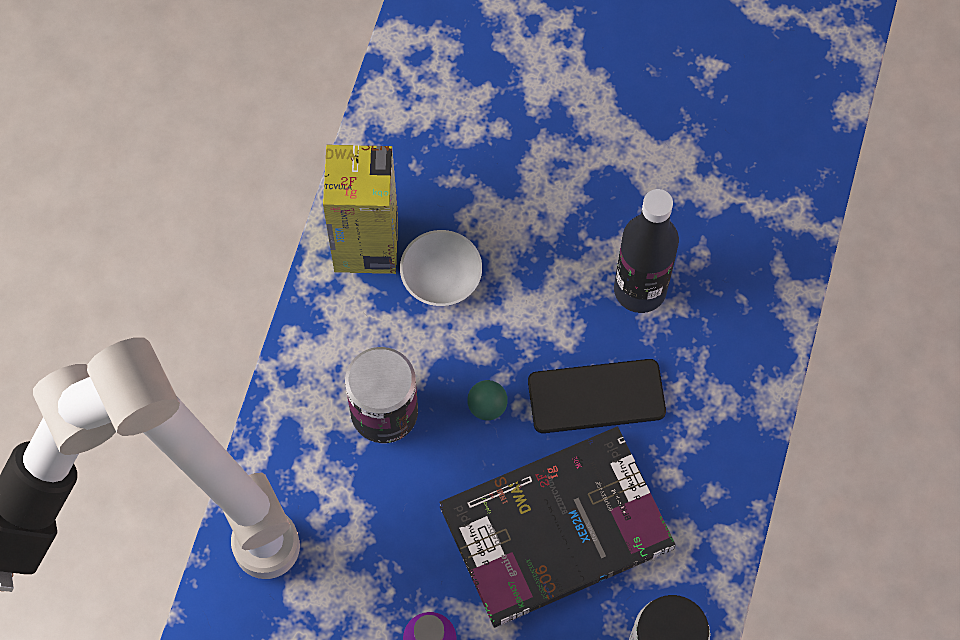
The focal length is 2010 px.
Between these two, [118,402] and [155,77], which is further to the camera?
[155,77]

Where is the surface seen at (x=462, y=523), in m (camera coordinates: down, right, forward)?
(0.216, -0.019, 2.131)

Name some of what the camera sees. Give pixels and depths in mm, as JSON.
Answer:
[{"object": "ball", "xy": [487, 400], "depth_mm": 2157}, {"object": "book", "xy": [556, 526], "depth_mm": 2130}]

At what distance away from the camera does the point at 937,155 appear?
3314mm

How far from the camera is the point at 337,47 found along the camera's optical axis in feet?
11.098

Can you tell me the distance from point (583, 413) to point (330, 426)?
0.277 metres

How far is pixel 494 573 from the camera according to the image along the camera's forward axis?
2.112m

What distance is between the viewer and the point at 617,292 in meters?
2.230

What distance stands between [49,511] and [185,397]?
1.414 m

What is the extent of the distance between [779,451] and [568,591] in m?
0.283

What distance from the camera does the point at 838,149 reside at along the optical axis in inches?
91.12

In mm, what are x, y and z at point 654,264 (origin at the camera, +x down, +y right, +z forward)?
(-58, 184, 2111)

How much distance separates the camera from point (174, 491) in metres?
3.101

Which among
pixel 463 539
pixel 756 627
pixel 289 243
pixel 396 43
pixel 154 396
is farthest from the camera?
pixel 289 243

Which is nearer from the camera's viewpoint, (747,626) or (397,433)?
(397,433)

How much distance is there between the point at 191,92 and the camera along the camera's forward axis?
3.351 metres

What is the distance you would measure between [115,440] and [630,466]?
4.000ft

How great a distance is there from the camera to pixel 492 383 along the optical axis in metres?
2.169
